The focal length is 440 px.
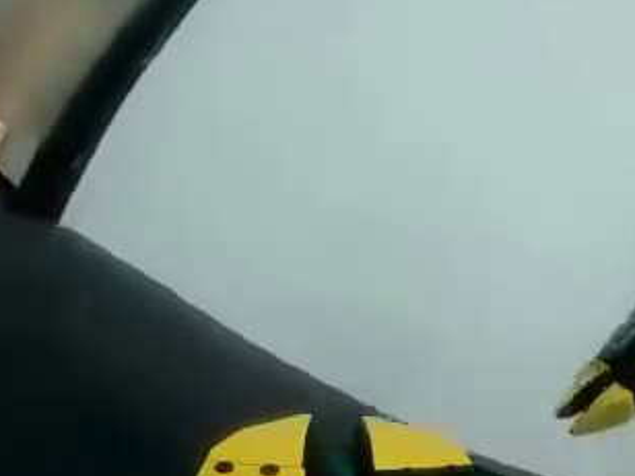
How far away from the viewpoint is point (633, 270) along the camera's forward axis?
599 mm

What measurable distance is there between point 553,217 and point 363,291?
315 millimetres

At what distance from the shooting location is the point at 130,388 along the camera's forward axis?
0.805ft

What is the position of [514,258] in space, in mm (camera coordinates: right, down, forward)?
(286, 32, 592)

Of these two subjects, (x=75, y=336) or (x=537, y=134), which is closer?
(x=75, y=336)

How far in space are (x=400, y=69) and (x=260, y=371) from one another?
1.493 feet

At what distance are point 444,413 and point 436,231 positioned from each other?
0.867ft

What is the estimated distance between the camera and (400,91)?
1.957ft

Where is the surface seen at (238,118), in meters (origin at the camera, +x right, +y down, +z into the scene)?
(-0.112, -0.165, 0.585)

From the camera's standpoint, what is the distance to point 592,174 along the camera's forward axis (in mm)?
604

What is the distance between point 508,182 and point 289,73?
35.6 centimetres

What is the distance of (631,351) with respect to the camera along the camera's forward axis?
269 millimetres

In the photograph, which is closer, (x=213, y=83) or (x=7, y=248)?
(x=7, y=248)

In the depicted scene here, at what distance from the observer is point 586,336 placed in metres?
0.591

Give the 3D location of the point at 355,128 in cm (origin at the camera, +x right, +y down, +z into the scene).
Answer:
(5.2, -15.1, 59.1)

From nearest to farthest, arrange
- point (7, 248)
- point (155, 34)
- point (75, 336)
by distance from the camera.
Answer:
point (75, 336) → point (7, 248) → point (155, 34)

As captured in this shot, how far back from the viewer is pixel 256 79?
0.588m

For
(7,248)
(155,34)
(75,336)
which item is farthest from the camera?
(155,34)

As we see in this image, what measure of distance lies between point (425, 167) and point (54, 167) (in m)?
0.536

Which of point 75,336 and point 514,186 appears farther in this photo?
point 514,186

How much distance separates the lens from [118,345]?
0.299 meters

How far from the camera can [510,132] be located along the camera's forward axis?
60.1 centimetres

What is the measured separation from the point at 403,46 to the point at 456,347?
44.8 cm
